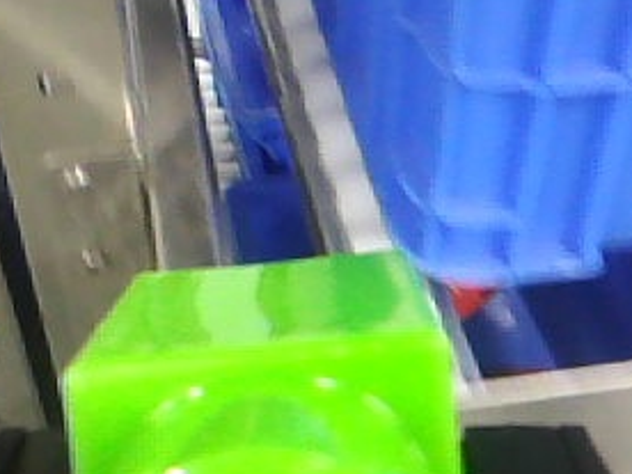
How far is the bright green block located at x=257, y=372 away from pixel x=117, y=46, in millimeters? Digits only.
298
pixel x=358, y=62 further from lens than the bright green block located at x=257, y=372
Yes.
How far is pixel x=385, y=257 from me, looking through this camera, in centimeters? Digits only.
12.5
